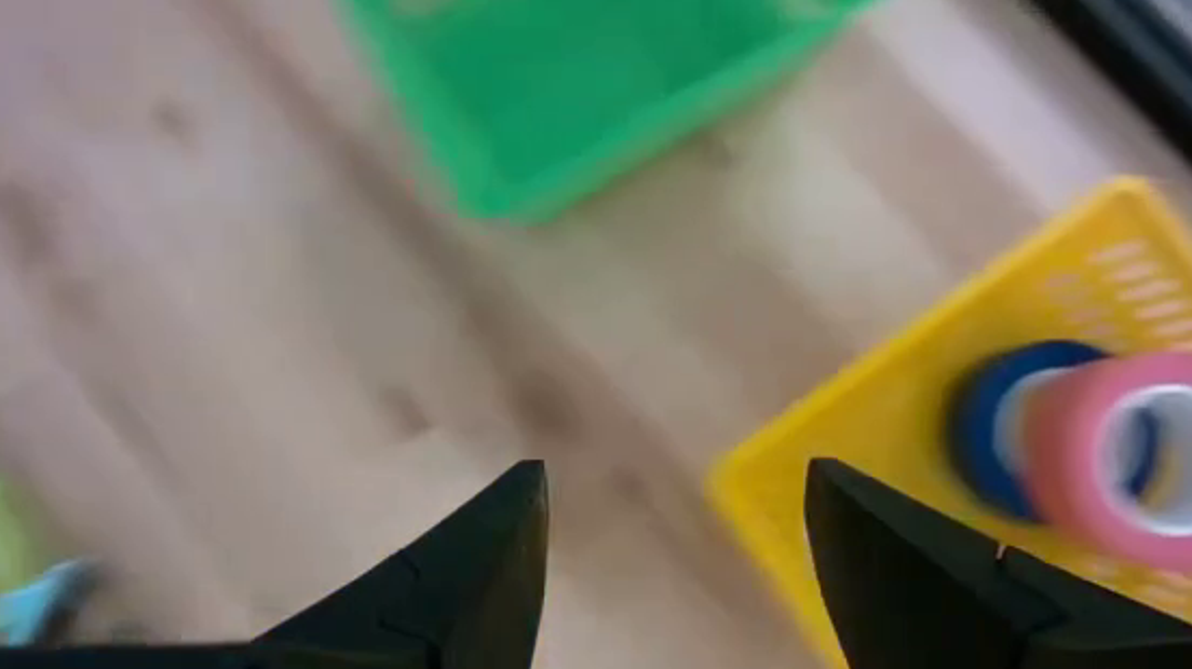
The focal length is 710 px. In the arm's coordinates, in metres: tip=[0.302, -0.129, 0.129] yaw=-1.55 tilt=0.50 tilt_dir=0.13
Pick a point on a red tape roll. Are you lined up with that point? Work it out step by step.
Red tape roll: pixel (1154, 460)
Spot straight below the gripper: (678, 490)
Gap right in the picture ≈ 0.151 m
Gap up in the picture ≈ 0.010 m
Picture right, in the arm's axes = (cos(yaw), sin(yaw)) = (cos(-1.55), sin(-1.55)) = (0.021, -1.000)
Picture up, in the arm's axes = (-sin(yaw), cos(yaw)) = (1.000, 0.021)
Move = gap right × picture right + gap up × picture up = 0.151 × (0.021, -1.000) + 0.010 × (1.000, 0.021) = (0.013, -0.151) m
New position = tip + move = (0.302, -0.129) + (0.013, -0.151) = (0.315, -0.280) m
Distance to move = √(0.013² + (-0.151)²) = 0.152 m
Lined up (within 0.02 m)? 0.152 ≥ 0.02, so no
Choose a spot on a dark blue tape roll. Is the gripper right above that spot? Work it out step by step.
Dark blue tape roll: pixel (1003, 417)
Spot straight below the gripper: (678, 490)
Gap right in the picture ≈ 0.106 m
Gap up in the picture ≈ 0.024 m
Picture right, in the arm's axes = (cos(yaw), sin(yaw)) = (cos(-1.55), sin(-1.55)) = (0.021, -1.000)
Picture up, in the arm's axes = (-sin(yaw), cos(yaw)) = (1.000, 0.021)
Move = gap right × picture right + gap up × picture up = 0.106 × (0.021, -1.000) + 0.024 × (1.000, 0.021) = (0.026, -0.105) m
New position = tip + move = (0.302, -0.129) + (0.026, -0.105) = (0.328, -0.234) m
Distance to move = √(0.026² + (-0.105)²) = 0.108 m
Lined up (within 0.02 m)? 0.108 ≥ 0.02, so no
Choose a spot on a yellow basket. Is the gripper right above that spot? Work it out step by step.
Yellow basket: pixel (888, 415)
Spot straight below the gripper: (678, 490)
Gap right in the picture ≈ 0.075 m
Gap up in the picture ≈ 0.026 m
Picture right, in the arm's axes = (cos(yaw), sin(yaw)) = (cos(-1.55), sin(-1.55)) = (0.021, -1.000)
Picture up, in the arm's axes = (-sin(yaw), cos(yaw)) = (1.000, 0.021)
Move = gap right × picture right + gap up × picture up = 0.075 × (0.021, -1.000) + 0.026 × (1.000, 0.021) = (0.028, -0.074) m
New position = tip + move = (0.302, -0.129) + (0.028, -0.074) = (0.330, -0.203) m
Distance to move = √(0.028² + (-0.074)²) = 0.079 m
Lined up (within 0.02 m)? 0.079 ≥ 0.02, so no
